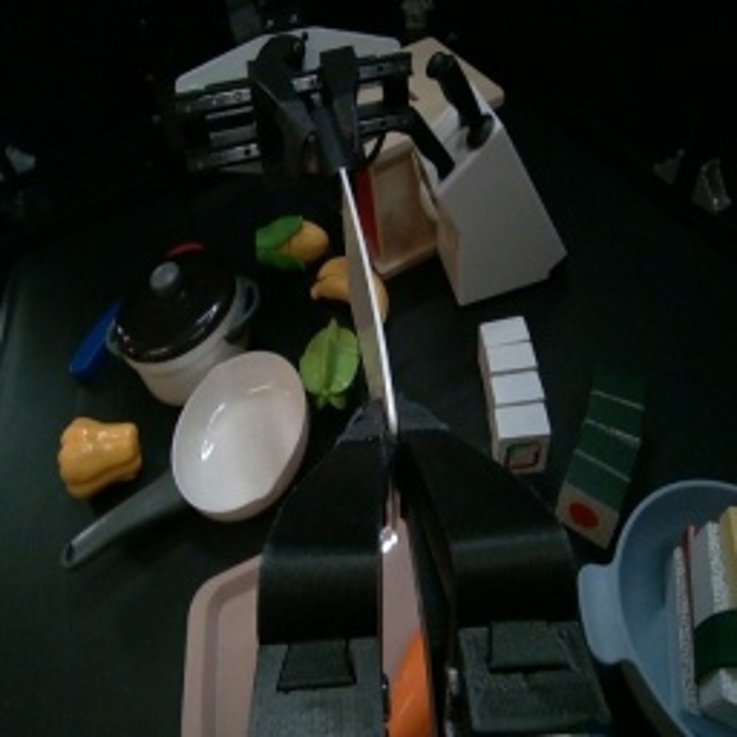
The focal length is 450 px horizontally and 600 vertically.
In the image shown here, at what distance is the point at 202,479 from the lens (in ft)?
1.203

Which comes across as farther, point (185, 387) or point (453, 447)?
point (185, 387)

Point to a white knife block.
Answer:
(476, 188)

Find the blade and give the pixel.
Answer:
(352, 292)

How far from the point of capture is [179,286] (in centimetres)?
41.7

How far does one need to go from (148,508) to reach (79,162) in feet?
2.049

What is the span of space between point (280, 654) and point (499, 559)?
0.037 m

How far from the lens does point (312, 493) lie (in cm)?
8.8

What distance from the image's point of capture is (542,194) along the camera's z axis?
564 mm

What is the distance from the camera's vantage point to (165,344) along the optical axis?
391mm

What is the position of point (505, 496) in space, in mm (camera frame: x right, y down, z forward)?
(25, 18, 84)

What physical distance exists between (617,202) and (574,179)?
6.2cm

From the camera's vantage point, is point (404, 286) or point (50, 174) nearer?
point (404, 286)

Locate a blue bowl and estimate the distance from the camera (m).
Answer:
[643, 588], 0.276 m

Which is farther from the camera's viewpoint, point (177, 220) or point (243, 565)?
point (177, 220)

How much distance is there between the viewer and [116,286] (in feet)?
1.882

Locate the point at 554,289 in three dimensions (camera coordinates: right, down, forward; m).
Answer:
(0.189, -0.059, 0.465)

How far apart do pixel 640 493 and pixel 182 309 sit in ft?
1.277

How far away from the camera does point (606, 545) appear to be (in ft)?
0.995

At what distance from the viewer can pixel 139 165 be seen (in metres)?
0.747
